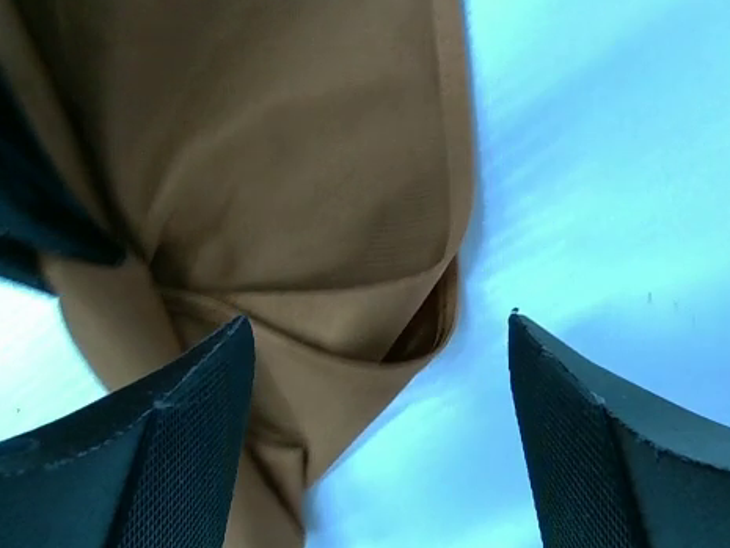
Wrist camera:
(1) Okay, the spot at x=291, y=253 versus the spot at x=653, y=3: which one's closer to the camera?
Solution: spot at x=653, y=3
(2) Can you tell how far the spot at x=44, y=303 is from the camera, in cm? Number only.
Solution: 23.7
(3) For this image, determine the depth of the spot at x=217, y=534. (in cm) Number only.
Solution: 11.8
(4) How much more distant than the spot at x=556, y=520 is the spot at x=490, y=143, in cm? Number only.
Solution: 7.2
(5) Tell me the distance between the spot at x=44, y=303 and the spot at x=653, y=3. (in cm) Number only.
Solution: 23.2
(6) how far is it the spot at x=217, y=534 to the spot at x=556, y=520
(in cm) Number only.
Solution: 6.3
